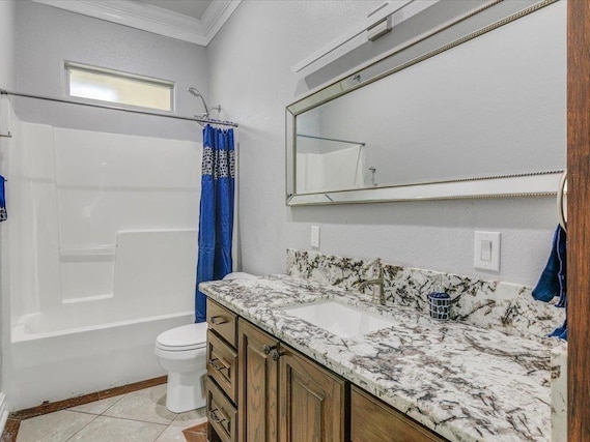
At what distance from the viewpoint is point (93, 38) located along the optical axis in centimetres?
284

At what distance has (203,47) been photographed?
131 inches

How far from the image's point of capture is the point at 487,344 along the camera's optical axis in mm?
910

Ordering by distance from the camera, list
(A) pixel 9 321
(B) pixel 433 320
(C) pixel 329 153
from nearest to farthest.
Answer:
(B) pixel 433 320 → (C) pixel 329 153 → (A) pixel 9 321

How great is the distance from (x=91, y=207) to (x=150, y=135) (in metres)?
0.85

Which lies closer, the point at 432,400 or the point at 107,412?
the point at 432,400

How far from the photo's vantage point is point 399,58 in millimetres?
1317

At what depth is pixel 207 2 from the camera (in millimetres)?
2848

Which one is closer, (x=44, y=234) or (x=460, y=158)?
(x=460, y=158)

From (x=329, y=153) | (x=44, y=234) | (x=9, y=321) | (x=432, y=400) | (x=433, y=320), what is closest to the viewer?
(x=432, y=400)

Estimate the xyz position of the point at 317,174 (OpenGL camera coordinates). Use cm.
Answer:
(12, 26, -180)

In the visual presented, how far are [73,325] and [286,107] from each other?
2412 mm

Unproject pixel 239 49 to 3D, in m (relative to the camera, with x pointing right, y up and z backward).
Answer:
(-0.45, 1.40, -2.64)

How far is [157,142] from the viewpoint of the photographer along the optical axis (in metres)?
3.03

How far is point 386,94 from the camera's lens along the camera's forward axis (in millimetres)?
1394

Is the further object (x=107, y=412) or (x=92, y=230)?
(x=92, y=230)

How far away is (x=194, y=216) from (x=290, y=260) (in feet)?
5.11

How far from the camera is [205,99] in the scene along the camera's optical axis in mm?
3351

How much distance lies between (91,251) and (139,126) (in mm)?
1200

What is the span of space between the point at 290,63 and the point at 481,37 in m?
1.20

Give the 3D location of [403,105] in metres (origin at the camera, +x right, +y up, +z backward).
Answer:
(0.44, 0.47, -1.33)

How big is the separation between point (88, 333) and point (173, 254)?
92 centimetres

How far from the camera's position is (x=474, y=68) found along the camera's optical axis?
42.6 inches
